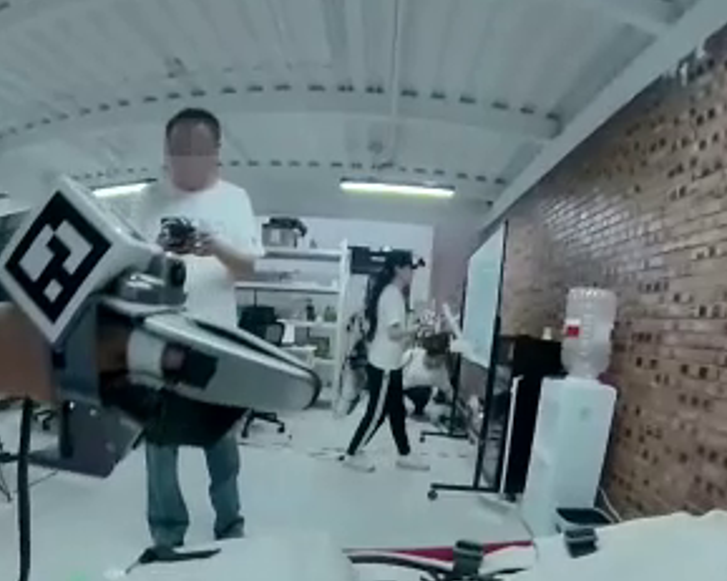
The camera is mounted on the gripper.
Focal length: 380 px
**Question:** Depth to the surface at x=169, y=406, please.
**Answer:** Close to 0.21 metres.

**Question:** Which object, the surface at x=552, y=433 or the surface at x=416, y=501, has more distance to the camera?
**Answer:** The surface at x=416, y=501.

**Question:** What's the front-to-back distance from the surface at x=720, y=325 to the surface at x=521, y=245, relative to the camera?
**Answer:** Approximately 2.36 metres.

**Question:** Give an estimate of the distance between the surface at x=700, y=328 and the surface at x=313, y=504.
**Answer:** 2.15 metres or so.

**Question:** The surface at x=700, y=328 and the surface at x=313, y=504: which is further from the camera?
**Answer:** The surface at x=313, y=504 lies farther out.

